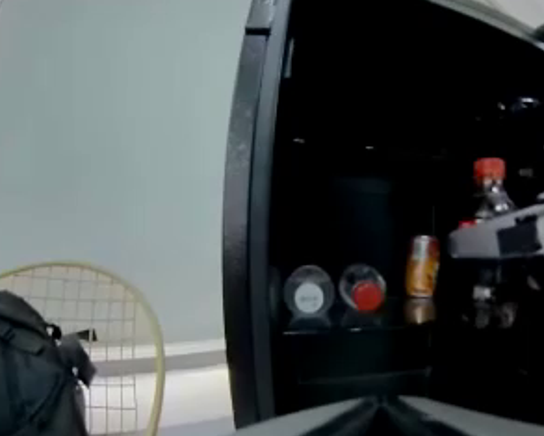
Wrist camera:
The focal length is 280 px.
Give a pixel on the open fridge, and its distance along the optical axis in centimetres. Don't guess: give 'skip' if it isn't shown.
(253, 199), 21.7 cm
